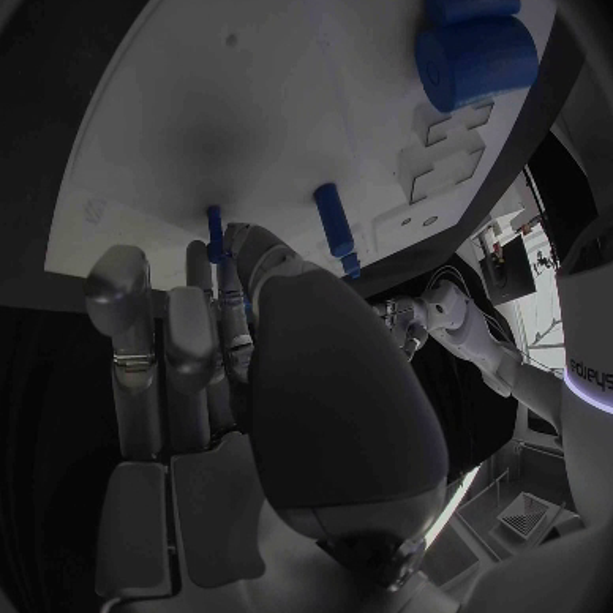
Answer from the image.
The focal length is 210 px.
### Straight-line distance, the spot at (209, 168) to the spot at (460, 199) (mm)? Leave out the unit.
301

### Tell me which of the spot at (444, 250) and the spot at (338, 157) is more distant from the lens.
spot at (444, 250)

### Note to self: check how much farther the thin blue pin at (217, 236) is from the camera than the spot at (209, 168). Report lengths in mm. Leave out the unit.
27

### Looking at this photo, is the spot at (297, 228) farther from the camera than the spot at (179, 195)? Yes or no?
yes

### Which has the larger distance to the camera, the spot at (460, 199) or the spot at (413, 138)?
spot at (460, 199)

